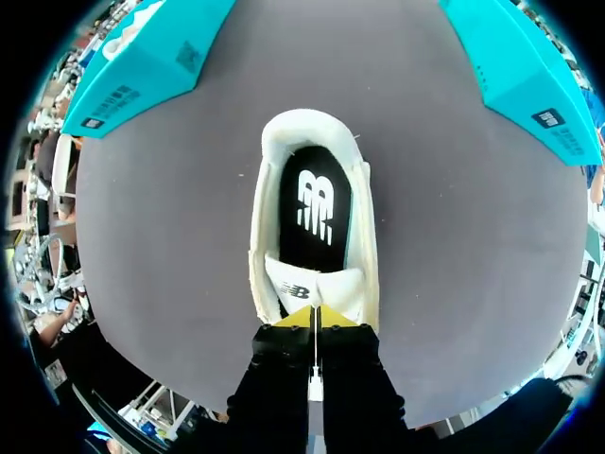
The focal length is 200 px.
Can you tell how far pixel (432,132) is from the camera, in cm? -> 17.7 cm
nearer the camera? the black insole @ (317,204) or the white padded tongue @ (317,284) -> the white padded tongue
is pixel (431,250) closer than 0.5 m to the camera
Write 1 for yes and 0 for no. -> 1
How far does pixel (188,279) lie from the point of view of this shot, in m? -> 0.225 m
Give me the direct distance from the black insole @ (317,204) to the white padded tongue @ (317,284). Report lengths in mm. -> 68 mm
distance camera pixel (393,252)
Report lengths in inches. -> 7.9 in
